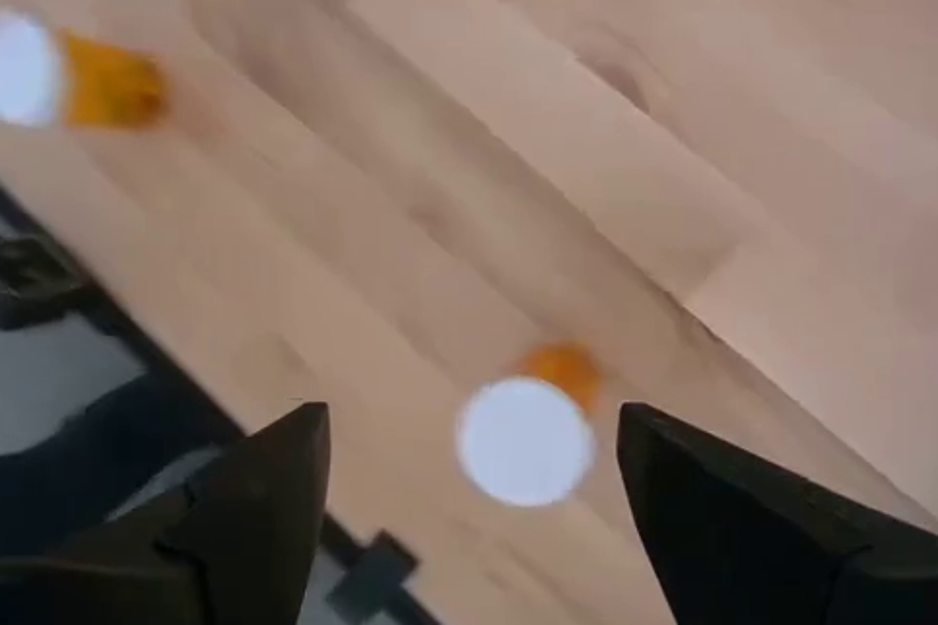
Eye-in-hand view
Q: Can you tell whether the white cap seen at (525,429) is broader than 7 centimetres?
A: no
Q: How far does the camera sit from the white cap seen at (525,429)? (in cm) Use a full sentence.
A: The white cap seen at (525,429) appears at a camera distance of 21.0 centimetres.
